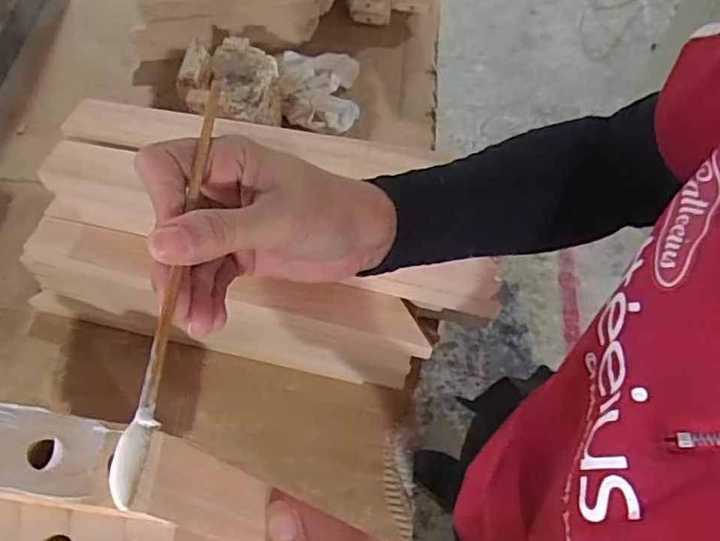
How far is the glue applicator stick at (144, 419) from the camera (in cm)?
24.8
